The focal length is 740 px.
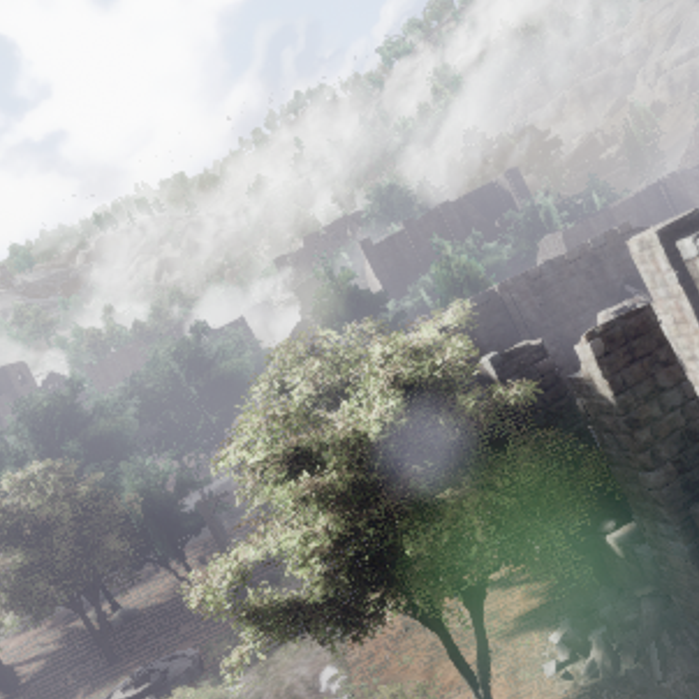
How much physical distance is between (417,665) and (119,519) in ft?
60.6

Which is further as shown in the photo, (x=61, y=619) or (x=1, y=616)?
(x=61, y=619)

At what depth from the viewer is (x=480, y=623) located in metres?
13.9

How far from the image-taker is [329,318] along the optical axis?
1711 inches

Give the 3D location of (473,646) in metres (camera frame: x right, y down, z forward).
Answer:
(2.95, 7.12, 17.47)

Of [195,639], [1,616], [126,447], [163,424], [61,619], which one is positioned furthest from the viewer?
[163,424]

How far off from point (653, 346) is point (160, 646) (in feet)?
84.2

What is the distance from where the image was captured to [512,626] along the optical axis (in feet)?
57.6

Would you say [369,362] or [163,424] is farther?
[163,424]

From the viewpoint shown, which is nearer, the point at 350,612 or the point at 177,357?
the point at 350,612

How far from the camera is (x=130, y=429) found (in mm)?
51005

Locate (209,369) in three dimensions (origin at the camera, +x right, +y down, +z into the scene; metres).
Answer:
(-10.77, 1.63, 57.02)

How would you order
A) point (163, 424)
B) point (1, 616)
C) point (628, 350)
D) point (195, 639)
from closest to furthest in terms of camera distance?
point (628, 350), point (1, 616), point (195, 639), point (163, 424)

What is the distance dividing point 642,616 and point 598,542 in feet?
8.12

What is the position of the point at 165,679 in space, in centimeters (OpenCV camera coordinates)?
(-634, 1141, 2534)

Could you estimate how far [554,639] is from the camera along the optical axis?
15.9 metres

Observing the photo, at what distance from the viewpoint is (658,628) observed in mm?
13723

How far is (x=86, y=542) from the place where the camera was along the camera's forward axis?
1184 inches

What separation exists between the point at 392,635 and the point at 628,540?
8.04 metres

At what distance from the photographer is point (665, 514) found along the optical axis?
1203cm

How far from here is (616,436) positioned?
1234cm

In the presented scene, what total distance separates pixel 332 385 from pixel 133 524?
19608 mm

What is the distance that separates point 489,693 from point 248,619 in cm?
497
